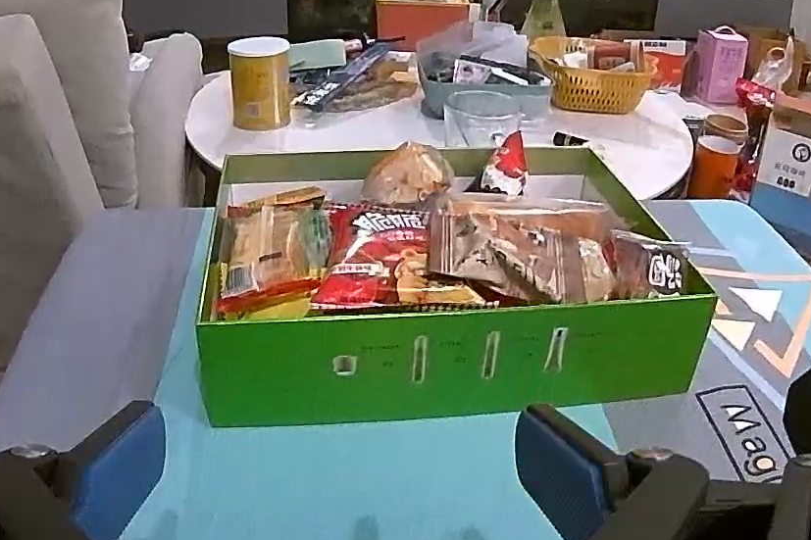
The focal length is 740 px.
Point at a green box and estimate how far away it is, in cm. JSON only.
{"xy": [452, 358], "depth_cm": 36.7}
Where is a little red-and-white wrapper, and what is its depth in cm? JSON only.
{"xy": [508, 167], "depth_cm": 52.2}
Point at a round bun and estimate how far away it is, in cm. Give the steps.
Pixel: (415, 176)
Endpoints: (369, 173), (453, 177)
Size in the image = √((453 − 369)² + (177 − 173)²) = 84 px
Real size ≈ 5.4 cm
Depth = focal length × real size ÷ size in the image = 740 × 5.4 ÷ 84 = 47.6 cm
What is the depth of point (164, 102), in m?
0.95
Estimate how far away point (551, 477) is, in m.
0.12
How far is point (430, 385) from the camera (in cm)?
37.6
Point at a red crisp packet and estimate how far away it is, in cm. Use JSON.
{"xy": [379, 253], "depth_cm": 39.6}
